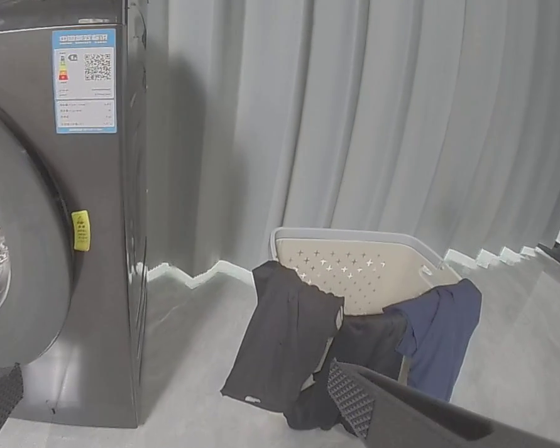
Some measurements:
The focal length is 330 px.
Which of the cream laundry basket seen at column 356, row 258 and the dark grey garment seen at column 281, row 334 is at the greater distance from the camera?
cream laundry basket
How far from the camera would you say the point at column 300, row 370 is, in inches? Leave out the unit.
20.8
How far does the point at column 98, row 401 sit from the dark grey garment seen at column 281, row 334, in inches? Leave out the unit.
13.7
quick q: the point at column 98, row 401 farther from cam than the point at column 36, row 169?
yes
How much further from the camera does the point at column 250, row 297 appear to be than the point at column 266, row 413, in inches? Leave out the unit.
14.6
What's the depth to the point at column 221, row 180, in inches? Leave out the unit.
37.3
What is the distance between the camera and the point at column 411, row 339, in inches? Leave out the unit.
22.5
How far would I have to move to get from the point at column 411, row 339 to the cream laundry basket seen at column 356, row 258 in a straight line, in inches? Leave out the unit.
10.7
